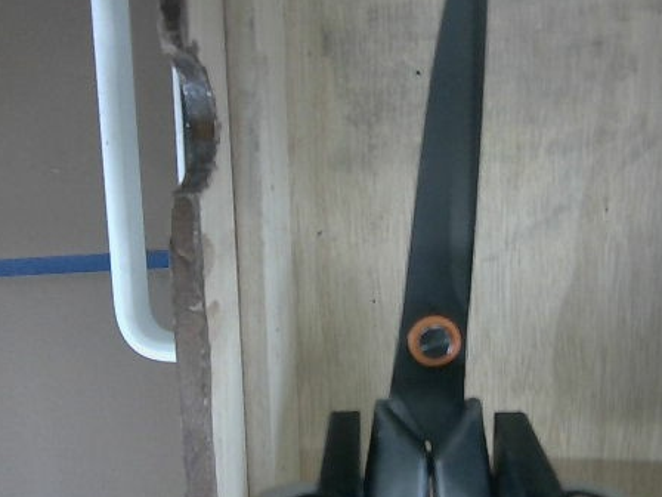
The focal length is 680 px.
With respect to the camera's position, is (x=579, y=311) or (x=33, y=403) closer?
(x=579, y=311)

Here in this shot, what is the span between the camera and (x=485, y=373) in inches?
10.00

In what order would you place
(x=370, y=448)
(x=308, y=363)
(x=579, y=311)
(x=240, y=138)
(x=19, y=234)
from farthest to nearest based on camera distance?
1. (x=19, y=234)
2. (x=308, y=363)
3. (x=579, y=311)
4. (x=240, y=138)
5. (x=370, y=448)

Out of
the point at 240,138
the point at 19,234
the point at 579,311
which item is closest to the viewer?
the point at 240,138

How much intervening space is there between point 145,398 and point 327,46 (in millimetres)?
237

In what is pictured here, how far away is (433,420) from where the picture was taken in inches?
5.41

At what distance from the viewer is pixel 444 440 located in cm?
13.6

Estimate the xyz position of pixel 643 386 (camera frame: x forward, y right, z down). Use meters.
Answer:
(0.247, 0.116, 0.051)

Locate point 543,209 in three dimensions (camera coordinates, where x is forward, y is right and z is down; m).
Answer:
(0.244, 0.077, -0.014)

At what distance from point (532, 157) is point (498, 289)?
50 mm

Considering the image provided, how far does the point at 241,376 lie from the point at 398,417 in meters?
0.100

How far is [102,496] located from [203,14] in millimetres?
308

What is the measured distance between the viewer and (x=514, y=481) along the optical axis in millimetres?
126

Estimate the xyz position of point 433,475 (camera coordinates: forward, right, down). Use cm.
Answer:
(13.5, 2.0, 4.5)

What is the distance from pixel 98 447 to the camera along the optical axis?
402 millimetres

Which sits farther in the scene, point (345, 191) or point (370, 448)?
point (345, 191)

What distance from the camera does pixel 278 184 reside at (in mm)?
251

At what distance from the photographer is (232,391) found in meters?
0.225

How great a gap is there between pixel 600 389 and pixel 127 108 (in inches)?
7.81

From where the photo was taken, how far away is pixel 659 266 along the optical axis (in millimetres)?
241

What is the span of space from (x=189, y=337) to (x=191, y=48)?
0.280 feet

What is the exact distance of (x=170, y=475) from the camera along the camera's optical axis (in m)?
0.400

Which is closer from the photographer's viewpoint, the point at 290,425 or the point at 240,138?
the point at 240,138
